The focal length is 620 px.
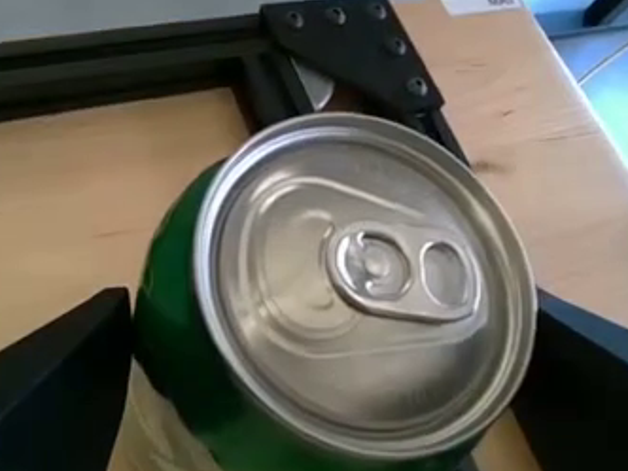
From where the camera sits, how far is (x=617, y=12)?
179.2cm

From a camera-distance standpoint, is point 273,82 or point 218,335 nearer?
point 218,335

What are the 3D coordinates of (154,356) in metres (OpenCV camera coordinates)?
(-0.025, 0.019, 0.096)

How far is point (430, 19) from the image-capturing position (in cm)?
30.3

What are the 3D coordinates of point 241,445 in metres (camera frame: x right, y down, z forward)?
(-0.011, 0.031, 0.090)

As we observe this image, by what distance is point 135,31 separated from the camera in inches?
9.19

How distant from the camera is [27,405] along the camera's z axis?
0.217 feet

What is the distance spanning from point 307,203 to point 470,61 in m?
0.229

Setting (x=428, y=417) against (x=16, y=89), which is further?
(x=16, y=89)

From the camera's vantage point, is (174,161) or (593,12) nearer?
(174,161)

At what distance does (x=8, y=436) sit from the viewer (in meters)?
0.063

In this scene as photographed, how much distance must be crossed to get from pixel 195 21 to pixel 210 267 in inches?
7.25

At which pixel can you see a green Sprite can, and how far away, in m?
(331, 330), 0.089 m

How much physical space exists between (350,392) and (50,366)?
4.0 cm

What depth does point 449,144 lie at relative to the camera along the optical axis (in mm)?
250

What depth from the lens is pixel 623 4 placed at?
1751 millimetres

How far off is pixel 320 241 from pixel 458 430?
1.31 inches

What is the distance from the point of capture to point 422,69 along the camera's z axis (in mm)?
259
